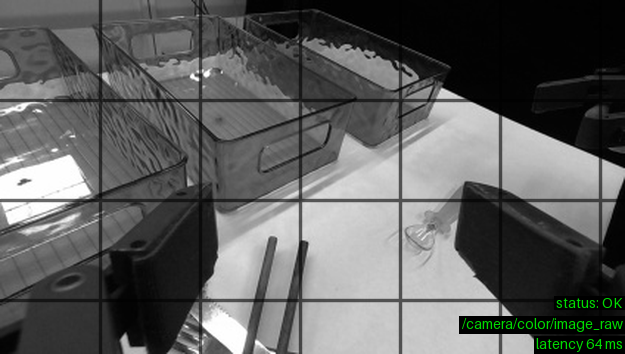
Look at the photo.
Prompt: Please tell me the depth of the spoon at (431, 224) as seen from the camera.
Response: 11.8 inches

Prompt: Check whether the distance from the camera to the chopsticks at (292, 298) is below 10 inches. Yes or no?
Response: Yes

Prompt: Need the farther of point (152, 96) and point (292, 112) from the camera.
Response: Point (292, 112)

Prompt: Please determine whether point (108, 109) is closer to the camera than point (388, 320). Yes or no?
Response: No

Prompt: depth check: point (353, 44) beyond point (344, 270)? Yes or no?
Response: Yes

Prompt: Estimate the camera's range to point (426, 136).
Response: 17.0 inches

